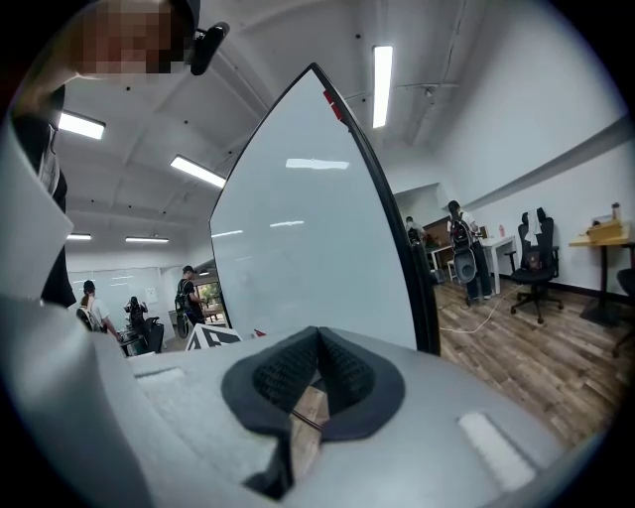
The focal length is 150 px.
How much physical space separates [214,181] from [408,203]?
428.6 cm

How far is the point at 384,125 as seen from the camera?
2.373 metres

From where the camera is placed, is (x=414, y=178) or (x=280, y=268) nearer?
(x=280, y=268)

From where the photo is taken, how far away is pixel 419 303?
0.701ft

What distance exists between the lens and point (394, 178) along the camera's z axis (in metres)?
3.319

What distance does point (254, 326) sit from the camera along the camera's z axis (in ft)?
2.174

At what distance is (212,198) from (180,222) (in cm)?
147.9

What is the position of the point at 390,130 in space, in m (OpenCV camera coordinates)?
(1.644, -2.755, 2.650)

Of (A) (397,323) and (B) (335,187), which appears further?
(B) (335,187)

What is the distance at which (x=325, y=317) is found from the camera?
1.164ft

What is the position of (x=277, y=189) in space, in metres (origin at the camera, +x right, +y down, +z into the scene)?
(-0.121, -0.187, 0.418)

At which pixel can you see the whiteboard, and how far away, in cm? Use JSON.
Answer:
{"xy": [309, 239], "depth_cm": 36.1}

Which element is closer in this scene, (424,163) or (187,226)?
(424,163)

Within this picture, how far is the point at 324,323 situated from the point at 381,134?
3.946 metres

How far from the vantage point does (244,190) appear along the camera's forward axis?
0.562 metres

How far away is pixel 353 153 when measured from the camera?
0.261 metres

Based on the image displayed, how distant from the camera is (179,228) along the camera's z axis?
3.784 m

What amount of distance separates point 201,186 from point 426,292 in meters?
4.161
